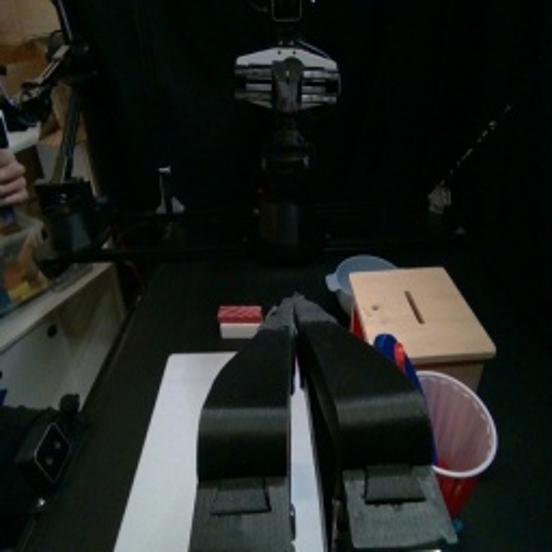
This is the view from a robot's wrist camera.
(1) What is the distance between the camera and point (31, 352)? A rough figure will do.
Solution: roughly 945 mm
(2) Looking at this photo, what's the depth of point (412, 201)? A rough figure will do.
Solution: roughly 984 mm
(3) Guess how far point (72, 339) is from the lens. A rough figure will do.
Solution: roughly 1076 mm
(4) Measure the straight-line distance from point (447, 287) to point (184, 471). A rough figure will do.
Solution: roughly 416 mm
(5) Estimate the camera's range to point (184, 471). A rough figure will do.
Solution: roughly 420 mm
